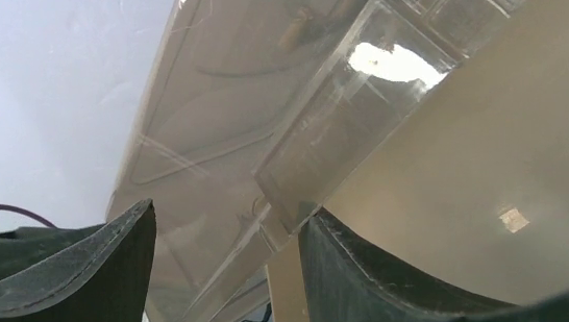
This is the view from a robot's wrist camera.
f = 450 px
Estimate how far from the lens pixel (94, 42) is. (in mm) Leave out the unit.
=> 601
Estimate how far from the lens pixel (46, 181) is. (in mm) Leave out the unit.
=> 721
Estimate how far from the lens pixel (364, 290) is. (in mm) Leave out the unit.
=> 79
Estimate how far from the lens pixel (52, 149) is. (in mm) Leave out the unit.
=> 687
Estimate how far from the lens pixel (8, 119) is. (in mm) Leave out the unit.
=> 636
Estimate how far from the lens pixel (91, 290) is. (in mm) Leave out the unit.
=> 79
